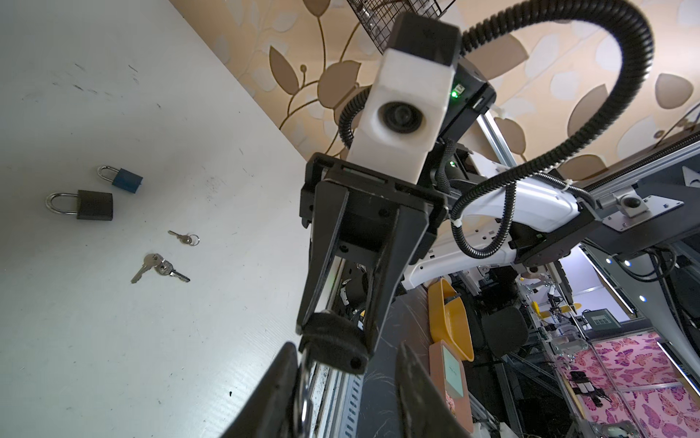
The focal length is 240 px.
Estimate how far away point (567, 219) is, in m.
0.34
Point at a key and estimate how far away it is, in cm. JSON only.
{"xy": [154, 259], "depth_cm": 30.6}
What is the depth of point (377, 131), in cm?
11.5
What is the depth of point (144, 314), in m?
0.28
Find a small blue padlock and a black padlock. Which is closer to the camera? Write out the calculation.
Small blue padlock: at (127, 180), depth ≈ 31.4 cm
Black padlock: at (96, 207), depth ≈ 27.7 cm
Compare the depths: 27.7 < 31.4
Closer to the camera: black padlock
